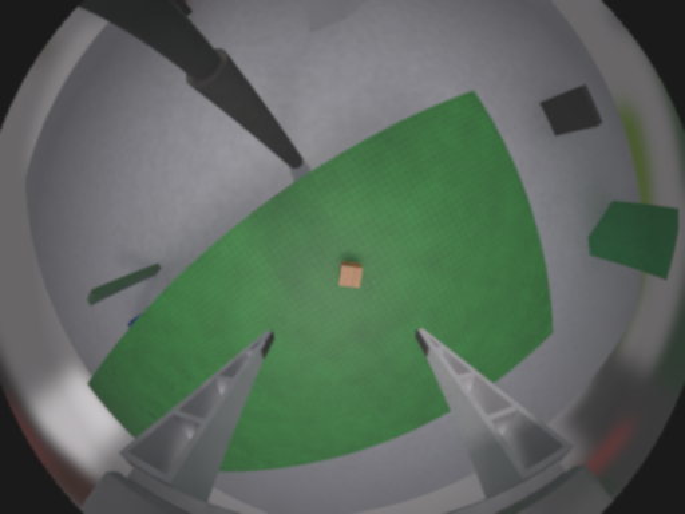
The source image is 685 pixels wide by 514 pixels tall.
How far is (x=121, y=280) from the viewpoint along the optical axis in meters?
0.876

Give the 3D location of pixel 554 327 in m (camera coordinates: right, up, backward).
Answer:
(2.094, -0.694, -1.462)

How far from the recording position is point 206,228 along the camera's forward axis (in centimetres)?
122.0

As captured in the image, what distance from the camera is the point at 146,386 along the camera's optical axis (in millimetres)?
409

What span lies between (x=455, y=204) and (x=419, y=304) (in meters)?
0.176

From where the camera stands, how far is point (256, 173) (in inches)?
45.85

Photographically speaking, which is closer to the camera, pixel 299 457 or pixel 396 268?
pixel 396 268

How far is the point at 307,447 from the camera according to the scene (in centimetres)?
44.5

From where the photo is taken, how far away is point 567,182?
1178 millimetres

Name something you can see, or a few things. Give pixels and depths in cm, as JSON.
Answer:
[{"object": "cube", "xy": [349, 275], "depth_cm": 31.6}]

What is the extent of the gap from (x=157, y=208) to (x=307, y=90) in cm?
125.6

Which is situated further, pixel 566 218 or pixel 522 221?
pixel 566 218

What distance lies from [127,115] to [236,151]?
4.216 feet

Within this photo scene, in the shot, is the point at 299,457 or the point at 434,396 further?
the point at 299,457

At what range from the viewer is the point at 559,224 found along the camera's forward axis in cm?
125.3

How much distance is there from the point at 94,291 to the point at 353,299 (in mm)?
1361

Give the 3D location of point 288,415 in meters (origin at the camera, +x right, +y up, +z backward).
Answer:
(-0.122, -0.357, -0.413)

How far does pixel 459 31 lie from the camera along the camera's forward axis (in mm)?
932
